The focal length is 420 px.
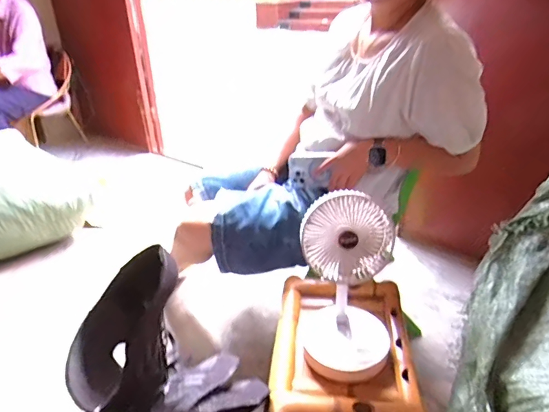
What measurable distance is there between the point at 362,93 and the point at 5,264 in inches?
54.79

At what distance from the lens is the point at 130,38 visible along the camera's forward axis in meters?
2.248

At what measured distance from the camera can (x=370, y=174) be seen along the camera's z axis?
3.365ft

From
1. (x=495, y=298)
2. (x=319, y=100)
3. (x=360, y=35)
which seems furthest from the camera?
(x=319, y=100)

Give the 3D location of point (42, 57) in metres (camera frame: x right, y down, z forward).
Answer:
(-1.206, -0.771, 2.202)

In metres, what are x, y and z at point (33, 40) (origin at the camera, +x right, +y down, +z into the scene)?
(-1.212, -0.832, 2.130)

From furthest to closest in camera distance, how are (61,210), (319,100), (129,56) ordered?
1. (129,56)
2. (61,210)
3. (319,100)

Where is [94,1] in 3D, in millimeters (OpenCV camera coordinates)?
(-972, -1108, 2291)

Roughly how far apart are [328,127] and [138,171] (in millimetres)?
1295

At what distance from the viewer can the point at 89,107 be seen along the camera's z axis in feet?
8.712

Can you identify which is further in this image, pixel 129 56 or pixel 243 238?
pixel 129 56

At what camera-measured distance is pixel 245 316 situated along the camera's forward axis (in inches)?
51.81

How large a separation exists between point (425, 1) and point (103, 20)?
77.57 inches

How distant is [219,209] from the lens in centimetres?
104.9

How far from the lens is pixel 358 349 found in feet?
2.625

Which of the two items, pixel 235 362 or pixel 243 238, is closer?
pixel 235 362

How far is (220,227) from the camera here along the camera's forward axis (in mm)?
1011

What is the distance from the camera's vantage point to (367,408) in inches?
27.56

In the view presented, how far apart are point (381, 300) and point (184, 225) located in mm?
487

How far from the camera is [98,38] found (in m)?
2.370

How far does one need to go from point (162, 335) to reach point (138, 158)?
180.3cm

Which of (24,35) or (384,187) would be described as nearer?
(384,187)

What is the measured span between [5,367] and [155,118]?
64.32 inches
